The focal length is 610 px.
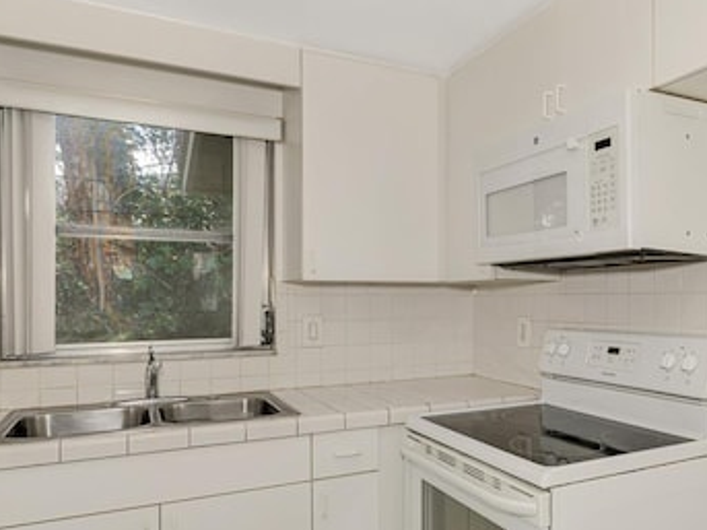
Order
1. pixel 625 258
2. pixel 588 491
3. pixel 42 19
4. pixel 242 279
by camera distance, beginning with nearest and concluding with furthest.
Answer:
pixel 588 491 < pixel 625 258 < pixel 42 19 < pixel 242 279

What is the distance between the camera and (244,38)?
2270 mm

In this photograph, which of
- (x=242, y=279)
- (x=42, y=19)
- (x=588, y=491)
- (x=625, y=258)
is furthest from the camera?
(x=242, y=279)

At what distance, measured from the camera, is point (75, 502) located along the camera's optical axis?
67.5 inches

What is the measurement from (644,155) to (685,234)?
24 centimetres

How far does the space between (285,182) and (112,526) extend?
1373 millimetres

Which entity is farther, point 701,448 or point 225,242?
point 225,242

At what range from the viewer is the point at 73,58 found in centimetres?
225

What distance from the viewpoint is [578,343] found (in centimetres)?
194

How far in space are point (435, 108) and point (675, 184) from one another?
1.23 meters

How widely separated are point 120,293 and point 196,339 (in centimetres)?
32

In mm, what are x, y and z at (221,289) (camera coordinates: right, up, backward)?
(-510, -104, -2555)

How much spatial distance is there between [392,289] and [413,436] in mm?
957

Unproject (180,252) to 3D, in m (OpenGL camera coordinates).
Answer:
(-0.65, 0.04, -2.51)

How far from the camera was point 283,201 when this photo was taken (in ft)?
8.37

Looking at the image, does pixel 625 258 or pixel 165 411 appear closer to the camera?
pixel 625 258

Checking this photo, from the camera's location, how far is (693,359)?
4.97 ft

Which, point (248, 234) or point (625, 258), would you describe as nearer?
point (625, 258)

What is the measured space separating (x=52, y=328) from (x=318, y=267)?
37.6 inches

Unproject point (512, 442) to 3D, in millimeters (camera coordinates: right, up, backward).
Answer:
(429, -478, -1564)

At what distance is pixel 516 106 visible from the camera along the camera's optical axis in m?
1.99

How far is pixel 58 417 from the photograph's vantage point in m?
2.17

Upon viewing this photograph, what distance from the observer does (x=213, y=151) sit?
2.56m
